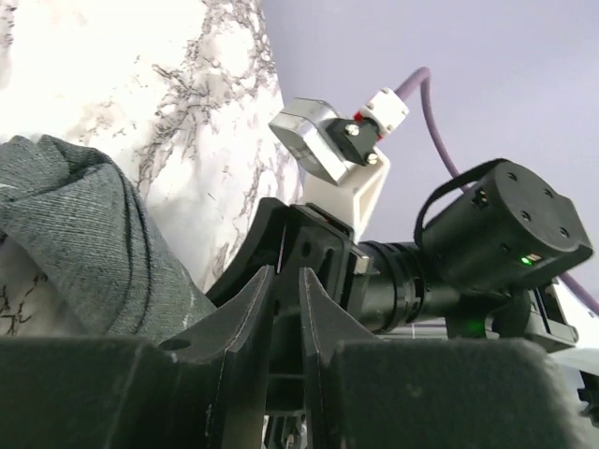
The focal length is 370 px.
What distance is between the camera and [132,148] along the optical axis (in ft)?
0.691

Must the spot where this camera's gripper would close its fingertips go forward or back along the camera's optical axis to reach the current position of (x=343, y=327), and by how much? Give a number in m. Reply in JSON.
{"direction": "back", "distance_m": 0.064}

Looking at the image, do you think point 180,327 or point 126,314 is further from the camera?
point 180,327

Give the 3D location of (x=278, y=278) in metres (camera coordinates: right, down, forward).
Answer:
(-0.012, 0.025, 0.185)

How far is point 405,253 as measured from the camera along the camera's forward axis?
23.5 centimetres

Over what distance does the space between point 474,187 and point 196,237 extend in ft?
0.632

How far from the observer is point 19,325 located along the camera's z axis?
0.461 ft

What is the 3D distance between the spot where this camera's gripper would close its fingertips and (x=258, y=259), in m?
0.070

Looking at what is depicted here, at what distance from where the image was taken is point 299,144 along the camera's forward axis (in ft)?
0.603

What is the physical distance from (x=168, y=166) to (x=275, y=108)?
0.944 feet

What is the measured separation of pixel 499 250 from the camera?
0.186 metres

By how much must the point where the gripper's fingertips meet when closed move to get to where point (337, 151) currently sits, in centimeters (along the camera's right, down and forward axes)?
(2.4, -5.8, 3.4)

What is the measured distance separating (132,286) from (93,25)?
0.462 feet

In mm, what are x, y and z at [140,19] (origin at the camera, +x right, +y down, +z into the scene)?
(-99, -129, 223)

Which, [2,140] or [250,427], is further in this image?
[2,140]

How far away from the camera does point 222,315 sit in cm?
9.3

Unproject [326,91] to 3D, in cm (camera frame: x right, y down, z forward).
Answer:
(3.6, -20.8, 55.2)

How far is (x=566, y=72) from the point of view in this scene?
491 mm

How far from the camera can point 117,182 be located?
0.142 m

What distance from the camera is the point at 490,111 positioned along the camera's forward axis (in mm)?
541

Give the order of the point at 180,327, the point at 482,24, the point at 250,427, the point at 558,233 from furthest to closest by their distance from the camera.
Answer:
the point at 482,24 > the point at 558,233 > the point at 180,327 > the point at 250,427

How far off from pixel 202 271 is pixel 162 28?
0.570 ft

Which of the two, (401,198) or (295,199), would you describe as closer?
(295,199)

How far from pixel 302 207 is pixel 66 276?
0.122m

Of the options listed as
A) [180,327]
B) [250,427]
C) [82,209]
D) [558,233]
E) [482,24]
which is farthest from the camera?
[482,24]

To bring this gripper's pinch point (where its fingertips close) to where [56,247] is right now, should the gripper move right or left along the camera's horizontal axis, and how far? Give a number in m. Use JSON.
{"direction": "left", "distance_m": 0.075}

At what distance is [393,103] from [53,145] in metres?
0.147
